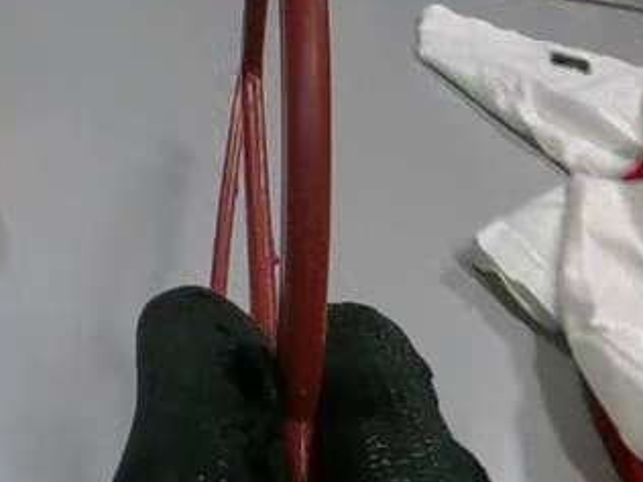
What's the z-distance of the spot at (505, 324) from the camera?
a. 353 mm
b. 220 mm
a.
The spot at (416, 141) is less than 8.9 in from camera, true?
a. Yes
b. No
b.
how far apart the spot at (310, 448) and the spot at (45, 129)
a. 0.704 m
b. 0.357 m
b.
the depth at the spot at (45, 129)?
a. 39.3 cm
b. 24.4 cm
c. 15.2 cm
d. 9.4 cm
a.
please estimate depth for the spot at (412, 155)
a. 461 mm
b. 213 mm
a.
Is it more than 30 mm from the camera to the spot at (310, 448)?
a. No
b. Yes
b.
